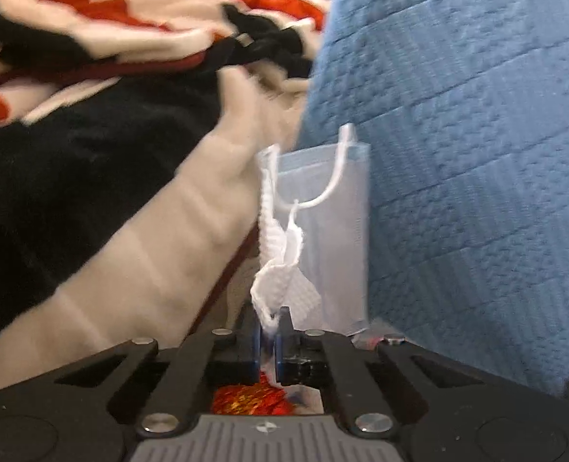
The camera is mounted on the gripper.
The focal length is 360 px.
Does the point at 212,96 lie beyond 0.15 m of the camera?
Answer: yes
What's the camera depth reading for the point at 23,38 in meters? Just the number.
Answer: 0.177
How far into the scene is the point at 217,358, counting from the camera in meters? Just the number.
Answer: 0.093
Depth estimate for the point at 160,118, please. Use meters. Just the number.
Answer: 0.186
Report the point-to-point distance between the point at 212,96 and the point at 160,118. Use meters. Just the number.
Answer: 0.062
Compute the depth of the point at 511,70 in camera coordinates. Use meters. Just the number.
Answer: 0.197
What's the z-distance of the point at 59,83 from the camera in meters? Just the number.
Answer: 0.190
